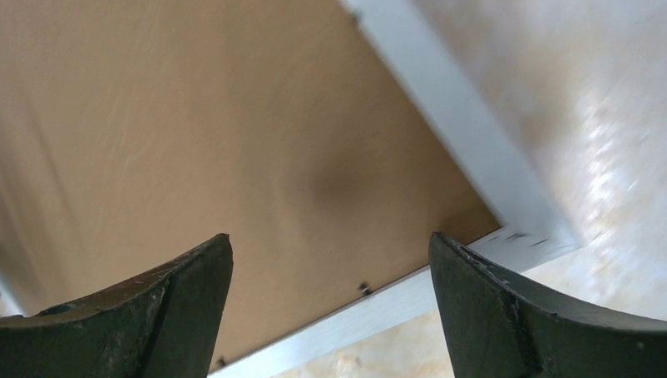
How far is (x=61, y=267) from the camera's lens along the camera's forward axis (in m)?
0.315

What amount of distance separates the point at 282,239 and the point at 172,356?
115 millimetres

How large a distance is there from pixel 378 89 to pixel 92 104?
0.200 metres

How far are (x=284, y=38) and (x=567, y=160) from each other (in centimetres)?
13.6

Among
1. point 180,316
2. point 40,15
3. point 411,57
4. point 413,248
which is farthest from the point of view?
point 40,15

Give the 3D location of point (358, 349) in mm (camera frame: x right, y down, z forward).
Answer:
(15, 96, 213)

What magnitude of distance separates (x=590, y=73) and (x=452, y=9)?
57 millimetres

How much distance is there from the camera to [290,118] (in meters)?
0.184

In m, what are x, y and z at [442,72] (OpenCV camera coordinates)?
(0.046, -0.049, 0.151)

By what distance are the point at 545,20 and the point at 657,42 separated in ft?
0.119

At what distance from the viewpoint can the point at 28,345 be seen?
2.00 inches

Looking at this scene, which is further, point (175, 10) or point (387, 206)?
point (175, 10)

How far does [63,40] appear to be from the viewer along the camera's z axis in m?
0.238

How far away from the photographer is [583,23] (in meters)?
0.126

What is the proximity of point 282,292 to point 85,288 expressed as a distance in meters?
0.202

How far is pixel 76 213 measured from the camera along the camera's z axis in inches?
11.15

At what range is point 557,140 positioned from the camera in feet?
0.459

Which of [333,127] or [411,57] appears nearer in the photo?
[411,57]

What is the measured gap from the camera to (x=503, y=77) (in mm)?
142

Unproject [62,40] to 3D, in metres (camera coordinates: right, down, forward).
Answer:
(-0.178, -0.098, 0.238)

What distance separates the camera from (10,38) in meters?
0.260

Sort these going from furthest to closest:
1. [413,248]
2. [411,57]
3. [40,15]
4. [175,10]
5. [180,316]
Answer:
[40,15] > [175,10] > [413,248] > [411,57] > [180,316]

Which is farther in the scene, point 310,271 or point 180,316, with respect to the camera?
point 310,271
